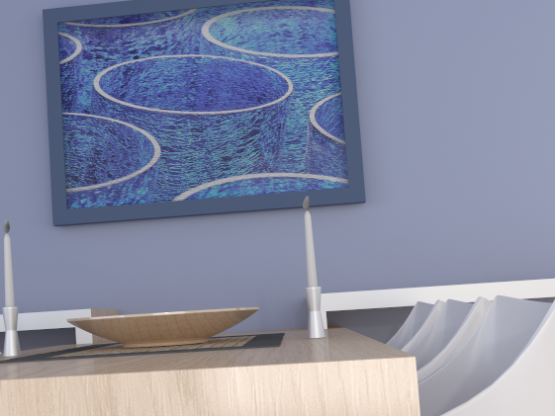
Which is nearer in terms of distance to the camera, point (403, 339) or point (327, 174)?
point (403, 339)

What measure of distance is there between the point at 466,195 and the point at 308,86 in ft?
2.48

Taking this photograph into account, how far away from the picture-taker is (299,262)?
3513mm

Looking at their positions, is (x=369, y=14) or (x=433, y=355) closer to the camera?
(x=433, y=355)

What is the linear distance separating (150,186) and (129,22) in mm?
685

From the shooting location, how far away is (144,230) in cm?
354

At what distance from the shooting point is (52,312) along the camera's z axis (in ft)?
10.0

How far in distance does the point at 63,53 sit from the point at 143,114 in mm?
425

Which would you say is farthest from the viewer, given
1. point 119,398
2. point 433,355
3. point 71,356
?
point 433,355

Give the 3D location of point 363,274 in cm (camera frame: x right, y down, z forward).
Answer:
(34, 26, 350)

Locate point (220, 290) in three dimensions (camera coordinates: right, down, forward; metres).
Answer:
(-0.23, 0.33, 3.51)

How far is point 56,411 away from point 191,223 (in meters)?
2.39

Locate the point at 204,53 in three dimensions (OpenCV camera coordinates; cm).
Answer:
(-30, -62, 355)

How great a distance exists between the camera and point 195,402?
116 centimetres

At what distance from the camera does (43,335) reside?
3.51 meters

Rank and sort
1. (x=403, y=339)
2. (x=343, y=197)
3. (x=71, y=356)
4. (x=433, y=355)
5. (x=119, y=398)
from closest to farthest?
(x=119, y=398), (x=71, y=356), (x=433, y=355), (x=403, y=339), (x=343, y=197)

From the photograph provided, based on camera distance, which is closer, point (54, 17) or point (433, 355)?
point (433, 355)

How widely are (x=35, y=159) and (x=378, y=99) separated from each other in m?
1.43

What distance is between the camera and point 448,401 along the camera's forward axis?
5.69 feet

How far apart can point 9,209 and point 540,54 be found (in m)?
2.23

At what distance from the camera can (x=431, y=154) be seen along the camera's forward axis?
11.6 ft

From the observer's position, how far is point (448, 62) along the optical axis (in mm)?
3589

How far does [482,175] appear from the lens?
3.53 metres
